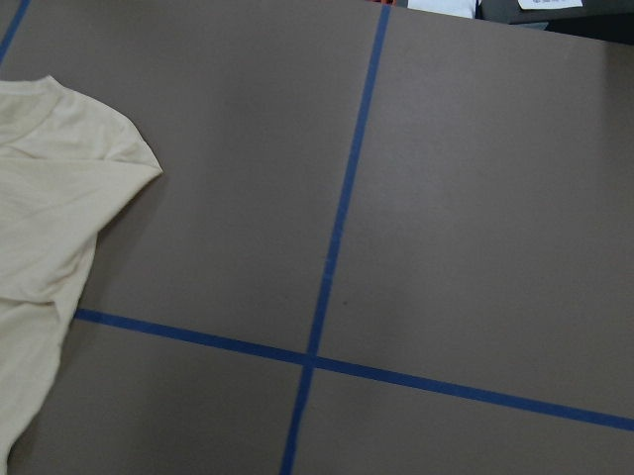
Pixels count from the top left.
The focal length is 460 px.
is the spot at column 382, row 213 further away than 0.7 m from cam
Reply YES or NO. NO
